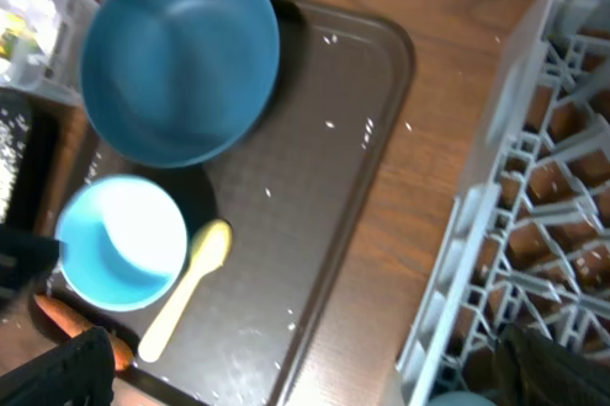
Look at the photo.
If the image is split into two equal columns numbered 0 and 1 from the left, which holds the light blue cup located at 121,234, column 1 or column 0? -> Column 0.
Which way should I slide the crop box to centre the pale yellow spoon located at 211,242, left or right? -> Left.
Splitting the photo into two halves along a vertical line through the gripper, is the light blue cup located at 121,234 found in the left or right part? -> Left.
